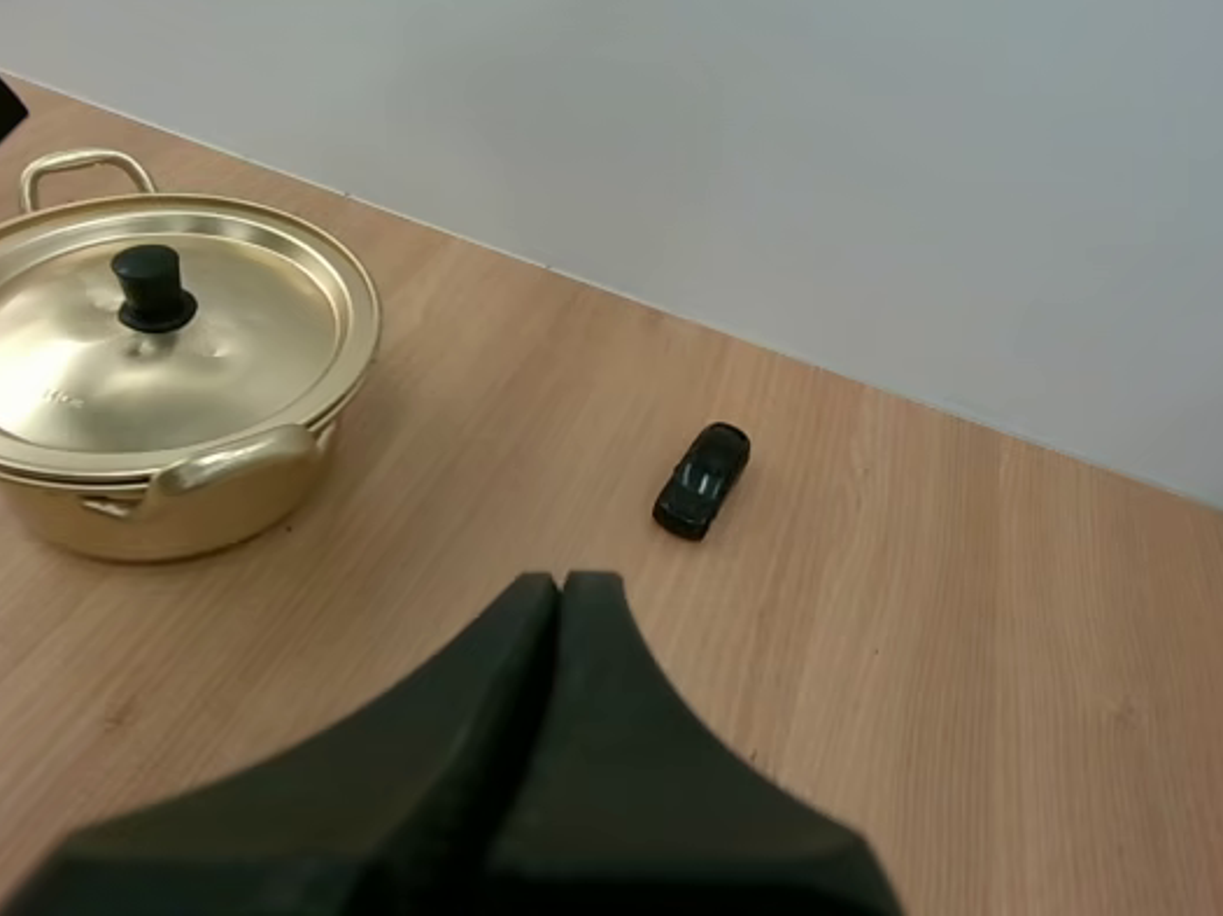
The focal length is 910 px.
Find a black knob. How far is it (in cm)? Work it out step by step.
Position in the image: (159, 308)
Edge pixels: (148, 246), (161, 332)
Size in the image = √((161 − 148)² + (332 − 246)²) = 87 px
Real size ≈ 3.2 cm
Distance = focal length × real size / size in the image = 910 × 3.2 / 87 = 33.5 cm
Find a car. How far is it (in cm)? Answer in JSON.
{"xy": [713, 462], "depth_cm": 42.9}
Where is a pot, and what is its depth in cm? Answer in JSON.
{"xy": [143, 357], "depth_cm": 33.1}
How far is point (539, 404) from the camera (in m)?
0.464
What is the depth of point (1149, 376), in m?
0.479
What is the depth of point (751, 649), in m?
0.380
